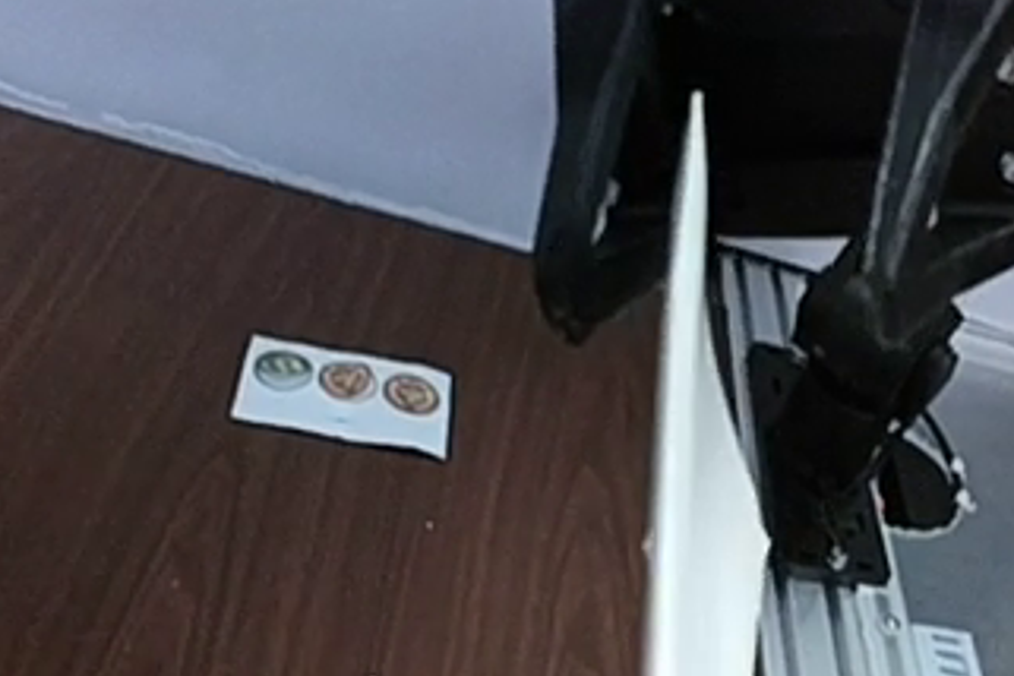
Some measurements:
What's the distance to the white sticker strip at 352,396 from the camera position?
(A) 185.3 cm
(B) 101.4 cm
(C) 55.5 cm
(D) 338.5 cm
(C)
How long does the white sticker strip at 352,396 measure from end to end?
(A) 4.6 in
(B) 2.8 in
(A)
